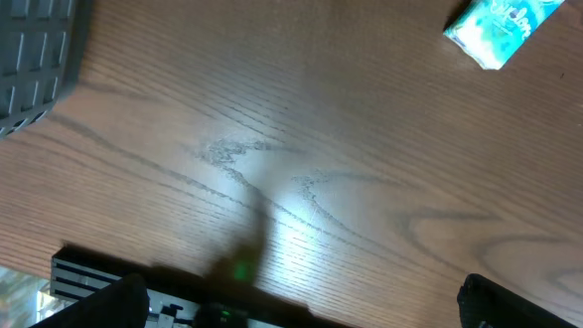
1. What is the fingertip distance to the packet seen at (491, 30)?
about 25.9cm
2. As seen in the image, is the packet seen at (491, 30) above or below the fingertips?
above
